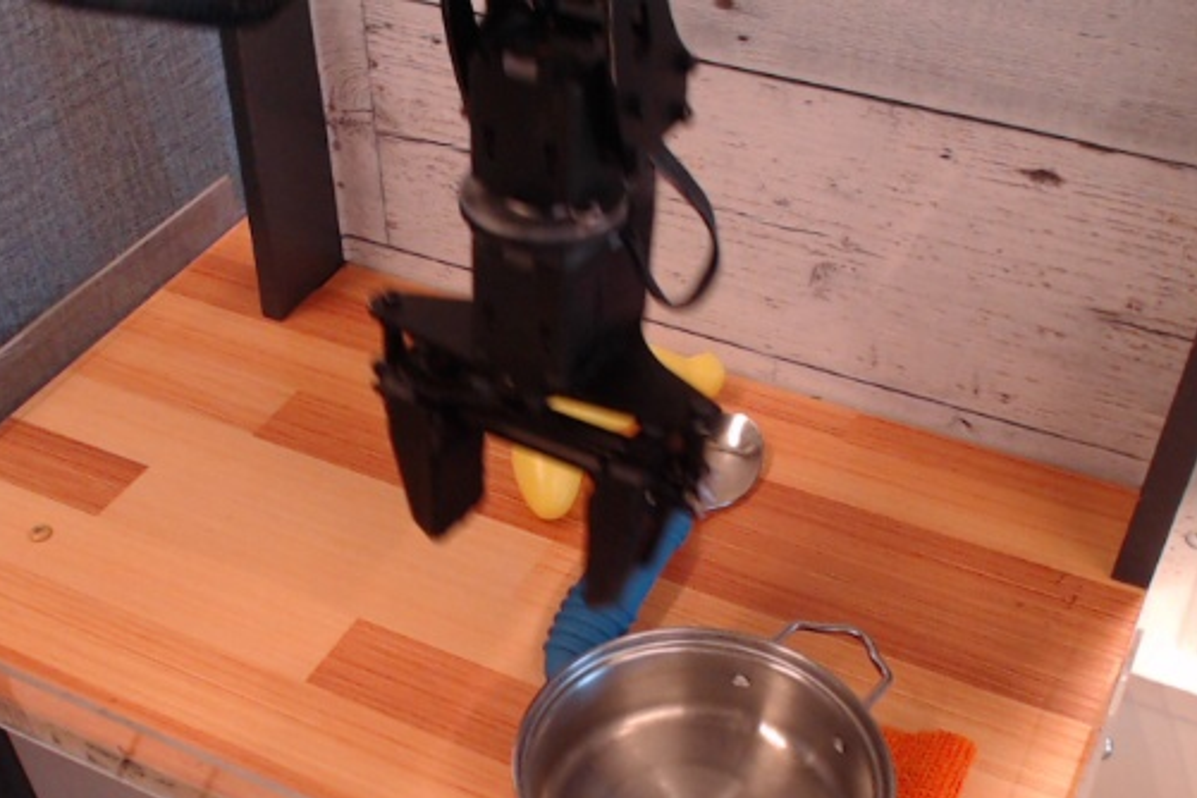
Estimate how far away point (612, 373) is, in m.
0.365
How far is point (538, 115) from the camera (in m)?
0.317
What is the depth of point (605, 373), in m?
0.364
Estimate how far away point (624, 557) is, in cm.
37.9
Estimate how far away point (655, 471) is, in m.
0.361
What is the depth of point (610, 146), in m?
0.327
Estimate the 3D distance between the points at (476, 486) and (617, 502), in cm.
7.1
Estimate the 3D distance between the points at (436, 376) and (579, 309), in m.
0.057
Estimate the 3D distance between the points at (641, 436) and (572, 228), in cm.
5.9
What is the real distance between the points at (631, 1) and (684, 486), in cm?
11.9
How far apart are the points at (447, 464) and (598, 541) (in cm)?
5.3
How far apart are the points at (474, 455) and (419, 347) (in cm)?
4.1
